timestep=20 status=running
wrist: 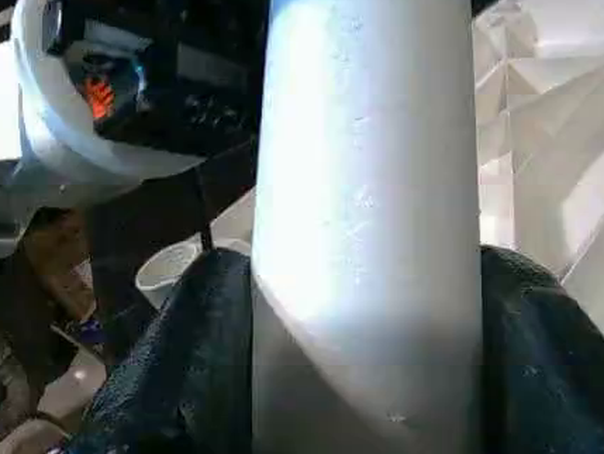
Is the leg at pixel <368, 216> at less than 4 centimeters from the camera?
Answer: No
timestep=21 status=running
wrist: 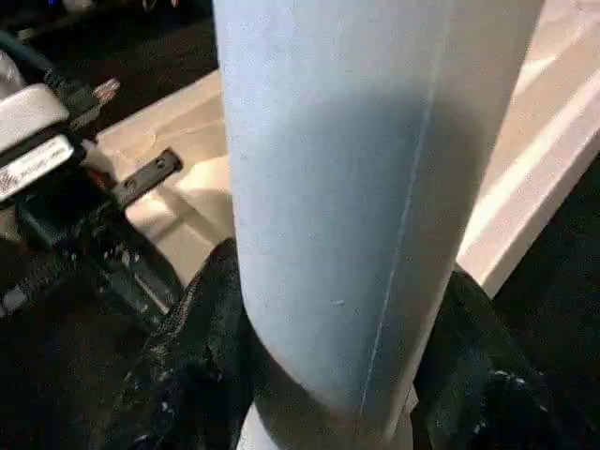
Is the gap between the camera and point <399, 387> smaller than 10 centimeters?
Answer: Yes
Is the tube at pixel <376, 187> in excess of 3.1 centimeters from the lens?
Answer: Yes
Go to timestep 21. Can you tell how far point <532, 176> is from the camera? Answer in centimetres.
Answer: Somewhere near 21.6 centimeters.
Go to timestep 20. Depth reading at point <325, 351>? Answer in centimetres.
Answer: It's 8.3 centimeters away.
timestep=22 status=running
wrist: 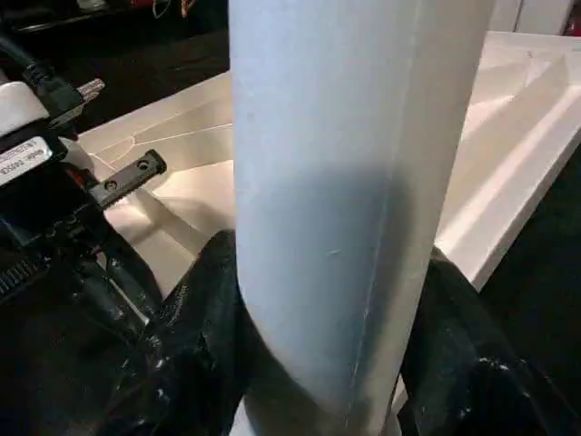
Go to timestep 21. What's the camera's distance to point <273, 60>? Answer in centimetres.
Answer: Somewhere near 4.4 centimeters.
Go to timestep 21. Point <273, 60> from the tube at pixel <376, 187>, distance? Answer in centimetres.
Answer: 2.0 centimeters or so.
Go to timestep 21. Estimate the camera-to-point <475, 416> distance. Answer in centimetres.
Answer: Estimated at 6.1 centimeters.
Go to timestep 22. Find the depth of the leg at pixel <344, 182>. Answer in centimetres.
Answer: Estimated at 5.1 centimeters.
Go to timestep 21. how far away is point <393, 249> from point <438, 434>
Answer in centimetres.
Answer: Roughly 4.2 centimeters.
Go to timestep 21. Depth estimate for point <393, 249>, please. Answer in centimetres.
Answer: Looks like 5.3 centimeters.
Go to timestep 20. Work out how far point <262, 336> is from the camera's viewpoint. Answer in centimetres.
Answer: Its depth is about 8.9 centimeters.
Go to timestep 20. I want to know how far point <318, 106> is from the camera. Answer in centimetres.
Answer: 9.4 centimeters from the camera.
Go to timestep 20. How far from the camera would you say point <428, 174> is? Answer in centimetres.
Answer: Looks like 9.0 centimeters.
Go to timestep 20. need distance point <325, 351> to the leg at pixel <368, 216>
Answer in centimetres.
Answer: ~2.2 centimeters
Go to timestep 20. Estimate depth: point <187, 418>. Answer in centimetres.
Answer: The camera is 6.3 centimeters from point <187, 418>.
